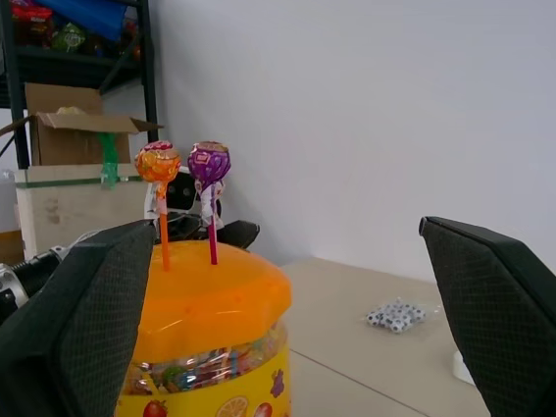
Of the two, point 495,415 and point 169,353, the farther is point 169,353.
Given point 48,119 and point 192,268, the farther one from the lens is point 48,119.
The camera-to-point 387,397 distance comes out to 41 cm.
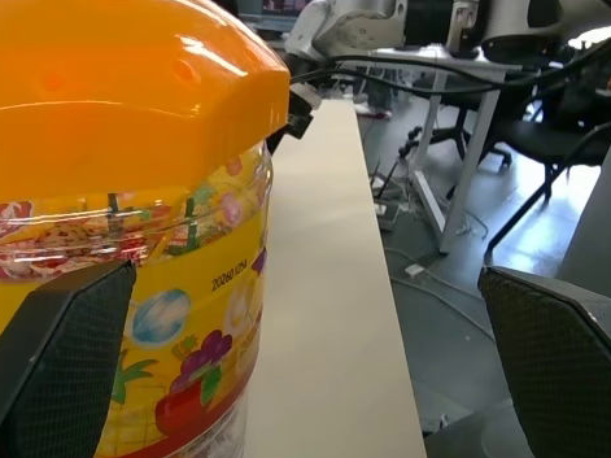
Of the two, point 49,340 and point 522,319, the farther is point 522,319.
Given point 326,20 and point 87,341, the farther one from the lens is point 326,20.
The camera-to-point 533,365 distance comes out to 8 cm.
